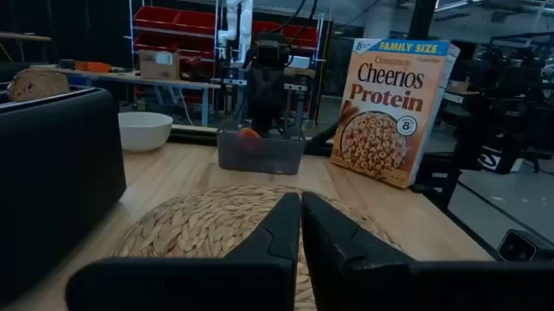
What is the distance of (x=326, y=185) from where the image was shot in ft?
2.00

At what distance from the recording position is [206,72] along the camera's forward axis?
3.06 meters

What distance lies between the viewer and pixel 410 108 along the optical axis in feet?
1.92

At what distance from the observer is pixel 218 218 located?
42.6 centimetres

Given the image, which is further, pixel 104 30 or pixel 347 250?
pixel 104 30

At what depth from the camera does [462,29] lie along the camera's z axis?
16.115 feet

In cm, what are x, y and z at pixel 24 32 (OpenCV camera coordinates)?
(-338.2, -167.9, 370.0)

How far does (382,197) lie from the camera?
57.8 centimetres

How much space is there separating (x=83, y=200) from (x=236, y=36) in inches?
102.88

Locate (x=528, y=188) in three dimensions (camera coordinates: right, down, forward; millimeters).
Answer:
(2934, 359, 3259)

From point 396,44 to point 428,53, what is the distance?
0.07 m

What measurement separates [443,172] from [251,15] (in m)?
2.37

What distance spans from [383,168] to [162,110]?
12.606 feet

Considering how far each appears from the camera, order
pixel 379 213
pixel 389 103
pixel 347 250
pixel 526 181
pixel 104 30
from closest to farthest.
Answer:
pixel 347 250, pixel 379 213, pixel 389 103, pixel 526 181, pixel 104 30

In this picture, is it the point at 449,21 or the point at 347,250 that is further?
the point at 449,21

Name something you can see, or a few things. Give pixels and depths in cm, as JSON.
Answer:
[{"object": "dark tray", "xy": [260, 153], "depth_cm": 61.8}, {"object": "small red fruit", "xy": [249, 133], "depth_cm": 64.0}]

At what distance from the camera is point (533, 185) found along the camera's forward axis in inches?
133.06

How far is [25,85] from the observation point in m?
0.31
